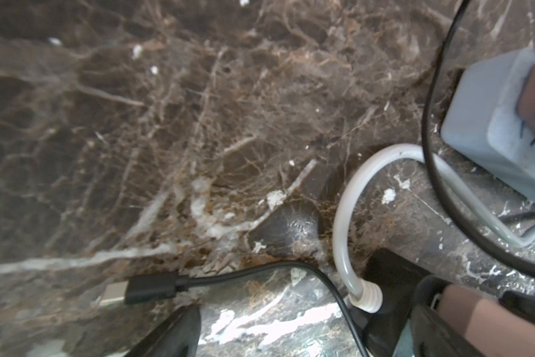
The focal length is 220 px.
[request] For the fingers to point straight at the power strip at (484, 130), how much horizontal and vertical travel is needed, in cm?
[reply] right 8.5 and up 6.5
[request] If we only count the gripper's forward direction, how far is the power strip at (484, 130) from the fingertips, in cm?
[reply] 4.1
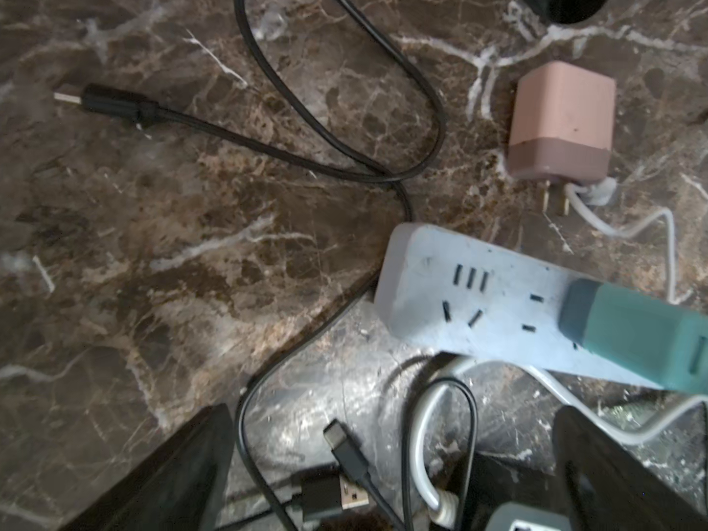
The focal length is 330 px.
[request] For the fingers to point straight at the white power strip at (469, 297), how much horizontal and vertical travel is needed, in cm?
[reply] right 3.2 and up 0.8
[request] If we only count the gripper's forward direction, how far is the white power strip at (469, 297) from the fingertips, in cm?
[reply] 4.5
